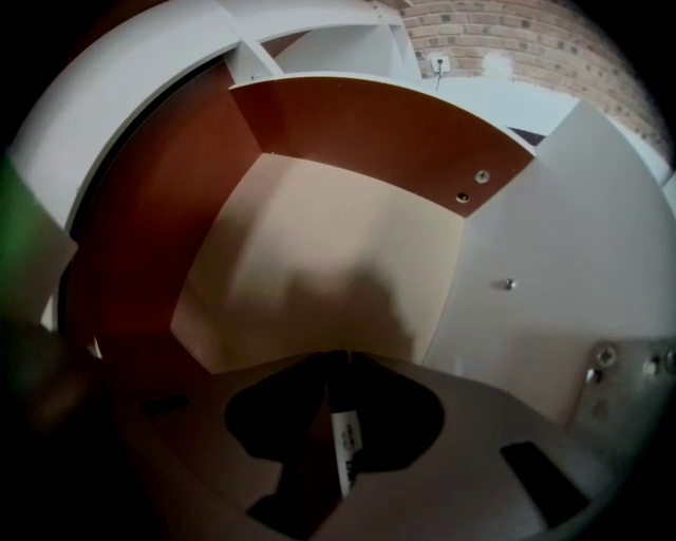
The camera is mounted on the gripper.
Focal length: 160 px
the spot at pixel (233, 169) distance from the open drawer at (307, 227): 117 mm
lens-to-open drawer at (307, 227) distance: 138 mm
the spot at pixel (412, 343) distance to camera: 116 mm
estimated depth of the spot at pixel (280, 179): 151 mm
depth reading for the spot at pixel (305, 189): 146 mm
the spot at pixel (424, 309) depth value: 120 mm
